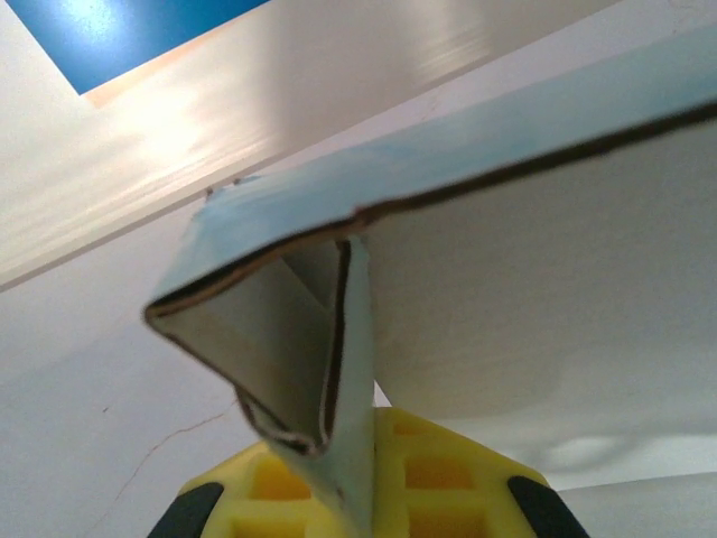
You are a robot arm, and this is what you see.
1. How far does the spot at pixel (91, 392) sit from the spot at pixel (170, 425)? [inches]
3.3 in.
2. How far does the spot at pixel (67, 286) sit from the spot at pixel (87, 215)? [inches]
3.9 in.
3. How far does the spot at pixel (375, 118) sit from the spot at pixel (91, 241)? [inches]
13.6 in.
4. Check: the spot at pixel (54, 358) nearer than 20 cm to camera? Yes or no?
No.
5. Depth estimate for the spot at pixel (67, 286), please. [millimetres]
416 mm.
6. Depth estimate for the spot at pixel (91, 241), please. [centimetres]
49.3 cm.
